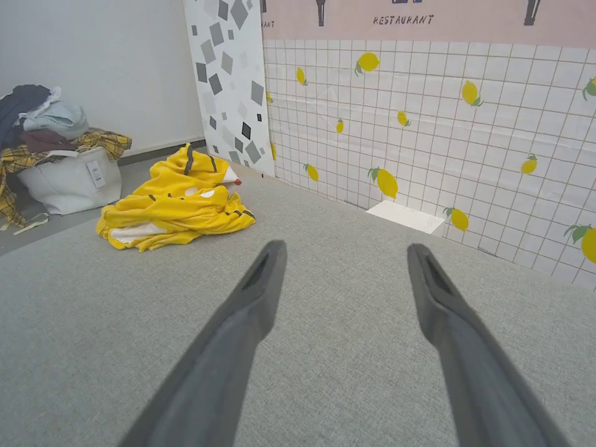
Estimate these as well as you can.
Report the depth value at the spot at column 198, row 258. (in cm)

38.0 centimetres

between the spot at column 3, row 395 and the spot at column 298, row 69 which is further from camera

The spot at column 298, row 69

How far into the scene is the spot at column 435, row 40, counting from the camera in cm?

71.6 centimetres

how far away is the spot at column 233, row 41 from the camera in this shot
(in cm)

122.4 centimetres

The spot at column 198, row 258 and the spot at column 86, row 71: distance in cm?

164.1 centimetres

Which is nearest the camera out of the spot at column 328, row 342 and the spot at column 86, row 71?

The spot at column 328, row 342

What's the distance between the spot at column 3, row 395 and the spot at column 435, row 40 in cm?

94.6 centimetres

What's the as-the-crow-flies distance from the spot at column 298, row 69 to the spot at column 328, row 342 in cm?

101.7 centimetres

